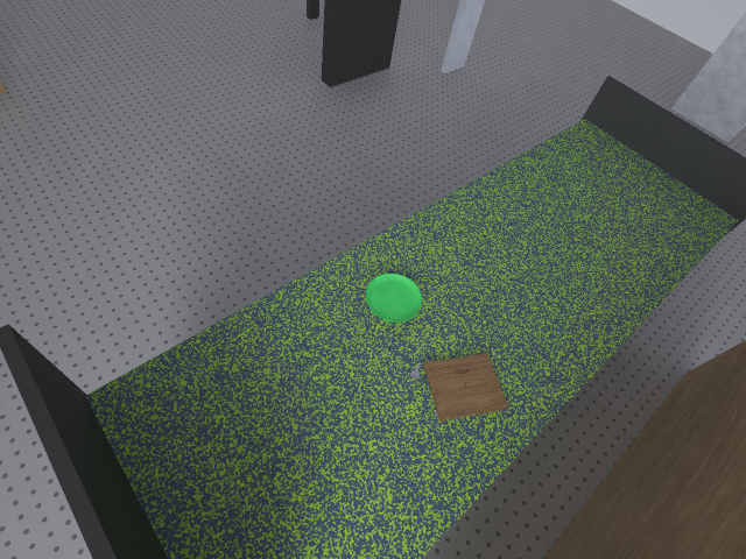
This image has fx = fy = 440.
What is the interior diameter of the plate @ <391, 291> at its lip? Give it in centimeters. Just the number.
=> 14.0
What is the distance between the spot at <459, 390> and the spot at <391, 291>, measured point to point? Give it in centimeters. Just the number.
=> 29.3
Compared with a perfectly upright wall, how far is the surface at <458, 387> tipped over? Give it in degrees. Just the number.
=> 88
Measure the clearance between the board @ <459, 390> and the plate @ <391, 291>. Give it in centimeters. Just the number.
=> 11.1
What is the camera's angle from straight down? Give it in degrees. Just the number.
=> 36
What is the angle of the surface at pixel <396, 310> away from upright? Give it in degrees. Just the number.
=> 90
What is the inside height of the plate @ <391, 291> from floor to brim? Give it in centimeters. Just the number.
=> 1.1
